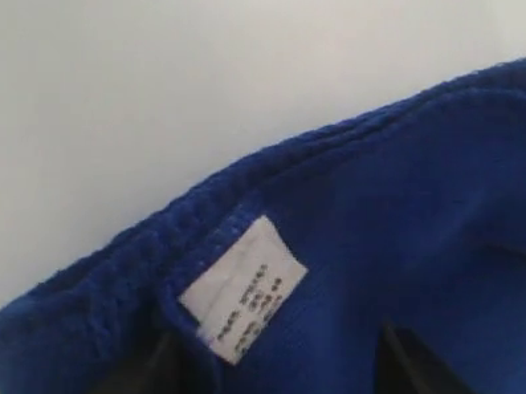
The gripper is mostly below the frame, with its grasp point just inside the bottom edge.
How far sideways, vertically and forward or back is the white tag from the tool tip?
0.7 centimeters left / 0.9 centimeters up / 1.5 centimeters forward

